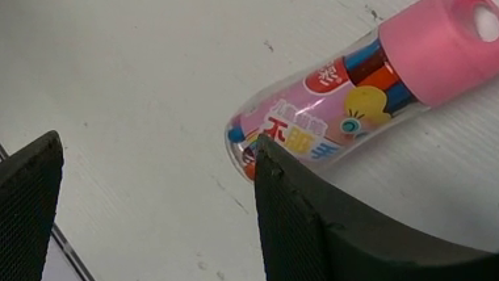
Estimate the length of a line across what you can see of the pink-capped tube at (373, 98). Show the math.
Actual size ≈ 3.9 cm
Edges: (346, 49), (389, 126)
Size in pixels = sqrt((389 - 346)^2 + (126 - 49)^2) = 88 px
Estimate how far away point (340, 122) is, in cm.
23.0
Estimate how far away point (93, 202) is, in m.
0.413
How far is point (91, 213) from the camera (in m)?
0.415
